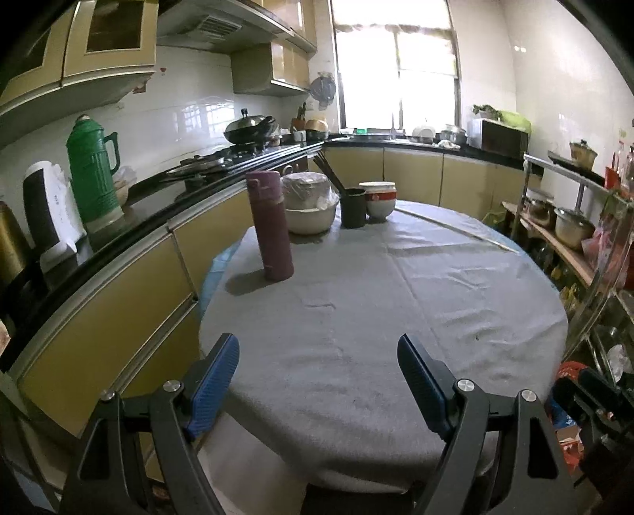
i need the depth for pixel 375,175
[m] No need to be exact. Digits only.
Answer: 1.6
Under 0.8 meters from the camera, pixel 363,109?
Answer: nope
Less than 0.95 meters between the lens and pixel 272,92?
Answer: nope
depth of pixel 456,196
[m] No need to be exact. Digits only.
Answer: 1.5
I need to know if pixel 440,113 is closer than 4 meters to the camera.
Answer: yep
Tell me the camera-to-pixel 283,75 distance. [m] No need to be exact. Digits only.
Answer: 1.3
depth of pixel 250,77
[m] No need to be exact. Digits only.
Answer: 1.2
